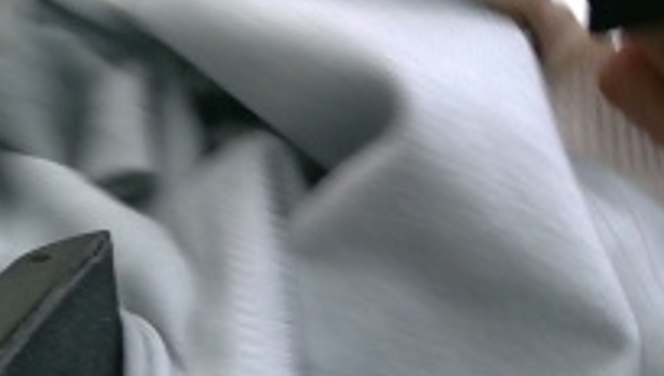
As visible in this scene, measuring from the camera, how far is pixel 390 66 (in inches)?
3.94

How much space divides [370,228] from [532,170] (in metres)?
0.024

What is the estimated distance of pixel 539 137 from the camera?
0.103m

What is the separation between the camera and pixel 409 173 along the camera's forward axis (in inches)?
3.86

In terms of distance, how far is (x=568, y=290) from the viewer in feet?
0.324

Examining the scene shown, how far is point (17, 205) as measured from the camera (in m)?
0.114

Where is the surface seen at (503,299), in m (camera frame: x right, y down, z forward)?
(0.025, 0.016, 0.100)

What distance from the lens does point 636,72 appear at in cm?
15.7

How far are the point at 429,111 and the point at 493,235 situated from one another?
19mm

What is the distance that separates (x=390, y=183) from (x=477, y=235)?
1.4 cm

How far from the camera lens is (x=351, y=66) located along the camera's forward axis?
0.332 feet

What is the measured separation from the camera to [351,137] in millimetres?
107

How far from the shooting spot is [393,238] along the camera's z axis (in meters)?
0.102

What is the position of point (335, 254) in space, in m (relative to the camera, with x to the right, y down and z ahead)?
(0.000, 0.010, 0.105)

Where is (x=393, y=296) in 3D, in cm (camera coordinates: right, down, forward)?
(0.9, 1.6, 10.4)
